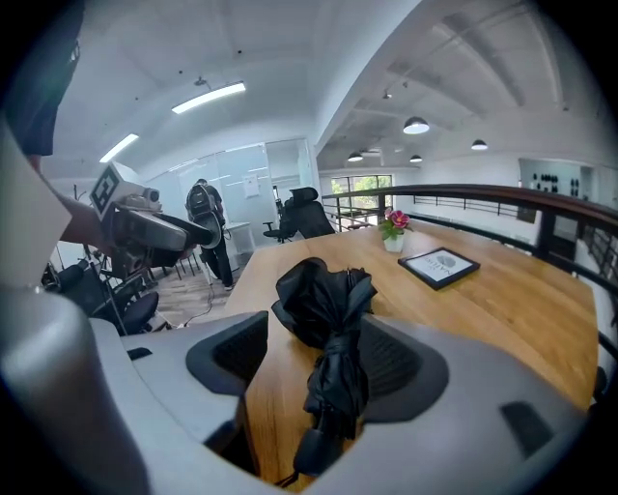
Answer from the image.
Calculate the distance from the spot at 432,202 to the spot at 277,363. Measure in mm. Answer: 8162 mm
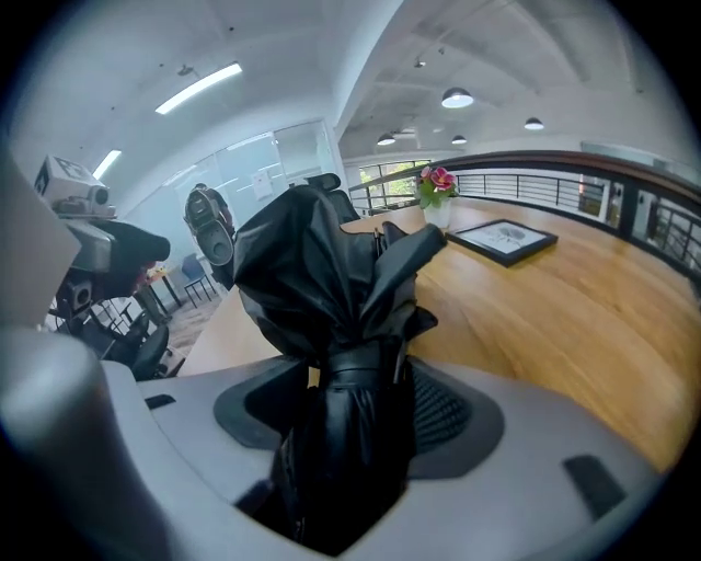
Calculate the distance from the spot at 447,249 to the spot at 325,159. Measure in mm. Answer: 3356 mm
